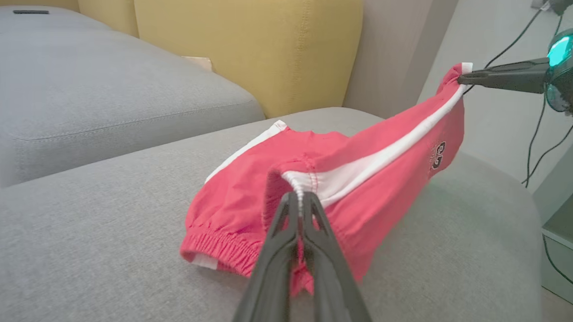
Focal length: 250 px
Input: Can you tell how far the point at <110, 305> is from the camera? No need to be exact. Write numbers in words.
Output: sixteen centimetres
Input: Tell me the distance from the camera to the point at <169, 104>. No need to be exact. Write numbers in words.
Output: fifty-six centimetres
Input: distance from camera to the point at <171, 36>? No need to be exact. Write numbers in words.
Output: one hundred nine centimetres
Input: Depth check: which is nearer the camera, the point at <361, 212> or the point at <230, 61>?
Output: the point at <361, 212>
